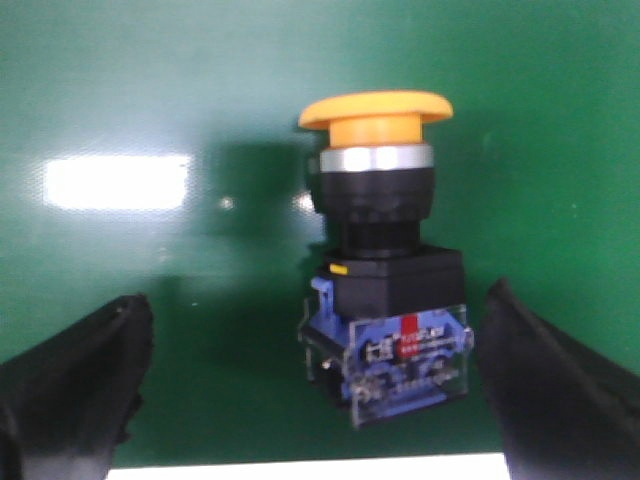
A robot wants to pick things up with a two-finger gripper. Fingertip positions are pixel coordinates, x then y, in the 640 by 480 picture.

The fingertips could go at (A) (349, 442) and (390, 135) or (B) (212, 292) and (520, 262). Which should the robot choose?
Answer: B

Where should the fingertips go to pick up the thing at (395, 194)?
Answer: [[267, 257], [474, 234]]

